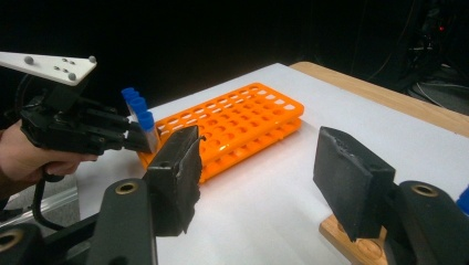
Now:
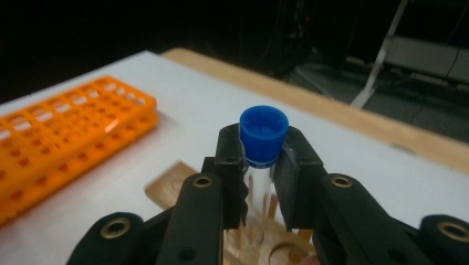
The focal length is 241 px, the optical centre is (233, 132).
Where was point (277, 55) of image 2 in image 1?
[395, 71]
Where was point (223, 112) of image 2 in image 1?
[362, 124]
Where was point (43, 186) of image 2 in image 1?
[219, 164]
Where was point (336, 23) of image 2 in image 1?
out of view
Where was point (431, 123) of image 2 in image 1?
out of view
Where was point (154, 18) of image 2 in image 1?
[270, 32]
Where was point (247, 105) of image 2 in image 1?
[387, 120]
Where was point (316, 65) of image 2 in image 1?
[446, 84]
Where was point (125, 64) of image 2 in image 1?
[261, 74]
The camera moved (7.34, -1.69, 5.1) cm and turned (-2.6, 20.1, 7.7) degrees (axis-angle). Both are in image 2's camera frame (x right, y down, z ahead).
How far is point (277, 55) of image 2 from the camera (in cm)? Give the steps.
Same point in image 1: (395, 71)
Lens distortion: small
With the camera's turn undone = (395, 71) rotated by (2.6, -20.1, -7.7) degrees = (285, 55)
Disparity in x = 285 − 277 = 8 px, too small to triangulate
Estimated depth ≈ 154.0 cm
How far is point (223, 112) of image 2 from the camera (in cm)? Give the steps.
Same point in image 1: (362, 124)
Lens distortion: small
With the camera's turn undone = (362, 124) rotated by (2.6, -20.1, -7.7) degrees = (265, 104)
Disparity in x = 265 − 223 = 42 px
Pixels from centre = 265 − 233 = 32 px
Depth = (focal length × move right − pixels from centre × move ahead) ÷ disparity = (241 × 7.34 − 32 × 5.1) ÷ 42 = (1768.94 − 163.2) ÷ 42 = 1605.74 ÷ 42 = 38.2 cm
